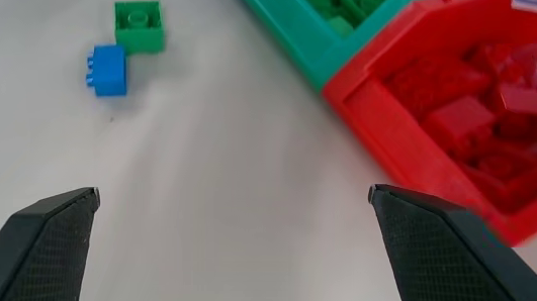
Question: narrower than 0.75 inches, the green block at (139, 19)?
Answer: nope

